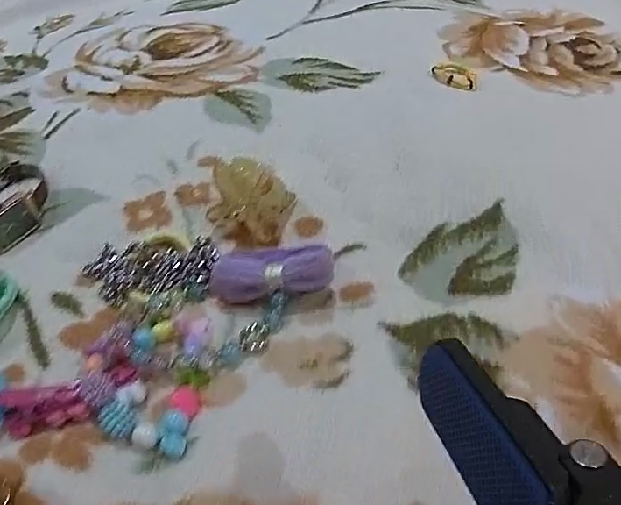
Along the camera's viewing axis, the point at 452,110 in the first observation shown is thirty centimetres out.
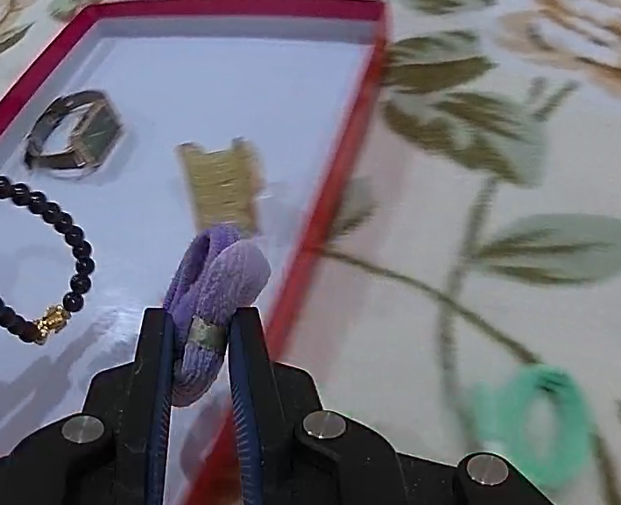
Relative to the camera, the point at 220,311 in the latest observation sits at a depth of twelve centimetres.
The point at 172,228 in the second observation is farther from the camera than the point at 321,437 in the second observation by sixteen centimetres.
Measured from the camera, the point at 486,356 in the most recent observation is eighteen centimetres away.
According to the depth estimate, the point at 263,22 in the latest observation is thirty centimetres from the camera.
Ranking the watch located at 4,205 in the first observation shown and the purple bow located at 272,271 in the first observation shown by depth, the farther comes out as the watch.
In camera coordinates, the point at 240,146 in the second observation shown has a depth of twenty-one centimetres.
